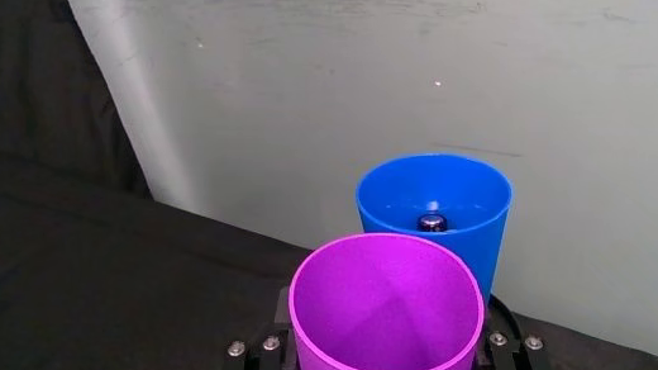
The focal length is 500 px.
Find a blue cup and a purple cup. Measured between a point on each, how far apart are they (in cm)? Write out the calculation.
Blue cup: pixel (453, 188), depth ~ 24.4 cm
Purple cup: pixel (386, 306), depth ~ 14.8 cm
Gap across the image ~ 4.8 cm
Depth gap = 24.4 - 14.8 = 9.6 cm
Straight-line distance = sqrt(gap across the image**2 + depth gap**2) = sqrt(4.8**2 + 9.6**2) = 10.7 cm
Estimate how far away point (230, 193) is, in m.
0.982
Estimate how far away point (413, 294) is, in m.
0.144
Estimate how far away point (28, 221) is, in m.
0.539
